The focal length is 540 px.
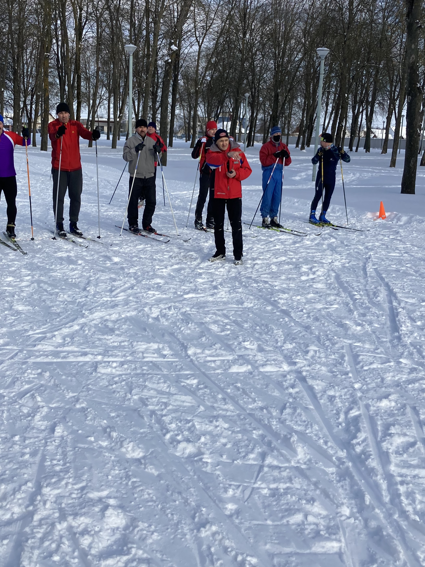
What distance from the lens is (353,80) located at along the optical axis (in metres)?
36.6

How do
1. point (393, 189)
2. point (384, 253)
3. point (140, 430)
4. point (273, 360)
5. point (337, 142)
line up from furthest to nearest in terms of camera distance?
point (337, 142) → point (393, 189) → point (384, 253) → point (273, 360) → point (140, 430)

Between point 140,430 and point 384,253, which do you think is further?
point 384,253

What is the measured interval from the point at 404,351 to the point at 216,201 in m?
3.70

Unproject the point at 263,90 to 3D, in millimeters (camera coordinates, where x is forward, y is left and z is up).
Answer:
(44105, -4221, 15972)

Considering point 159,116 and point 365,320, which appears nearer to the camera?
point 365,320

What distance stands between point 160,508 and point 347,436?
1301mm

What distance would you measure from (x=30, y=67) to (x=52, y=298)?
4059cm

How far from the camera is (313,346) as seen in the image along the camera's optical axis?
4.81 metres

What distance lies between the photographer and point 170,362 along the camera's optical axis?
4391mm

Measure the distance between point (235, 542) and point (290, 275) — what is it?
498 cm

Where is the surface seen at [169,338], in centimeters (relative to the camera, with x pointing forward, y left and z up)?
(489, 39, -48)

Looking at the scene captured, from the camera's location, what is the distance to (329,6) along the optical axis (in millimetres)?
29391

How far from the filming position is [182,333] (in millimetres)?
5005

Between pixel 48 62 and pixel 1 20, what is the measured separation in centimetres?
346

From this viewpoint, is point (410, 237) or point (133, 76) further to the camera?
point (133, 76)

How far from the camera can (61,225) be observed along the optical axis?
901 cm

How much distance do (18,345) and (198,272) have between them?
10.1 feet

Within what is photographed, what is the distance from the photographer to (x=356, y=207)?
13841mm

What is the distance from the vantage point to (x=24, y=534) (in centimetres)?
249

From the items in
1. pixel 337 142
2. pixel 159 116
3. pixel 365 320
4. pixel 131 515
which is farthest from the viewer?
pixel 159 116

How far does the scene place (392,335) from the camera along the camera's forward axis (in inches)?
203

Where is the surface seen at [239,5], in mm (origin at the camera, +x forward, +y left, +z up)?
(35824, -1843, 18993)
